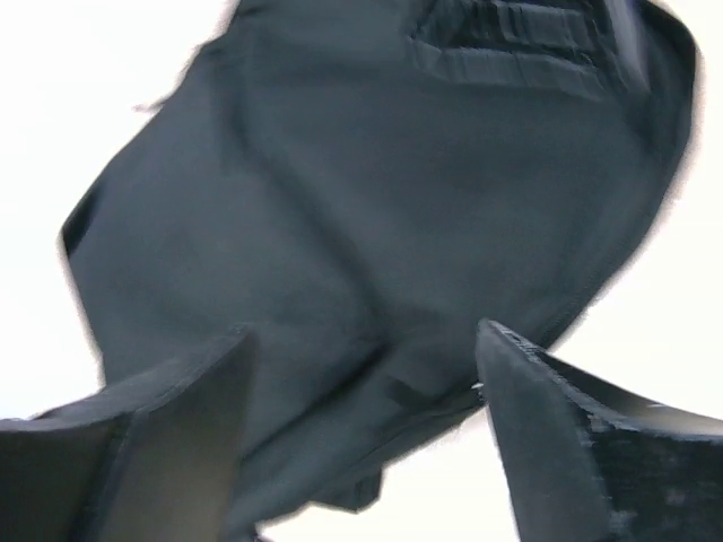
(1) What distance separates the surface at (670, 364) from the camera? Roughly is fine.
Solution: ~27 centimetres
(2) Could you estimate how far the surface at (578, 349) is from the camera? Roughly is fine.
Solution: ~29 centimetres
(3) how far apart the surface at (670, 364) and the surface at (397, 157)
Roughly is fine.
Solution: ~22 centimetres
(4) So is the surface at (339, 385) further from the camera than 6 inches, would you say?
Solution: yep
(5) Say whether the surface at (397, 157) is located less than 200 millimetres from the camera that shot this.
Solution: nope
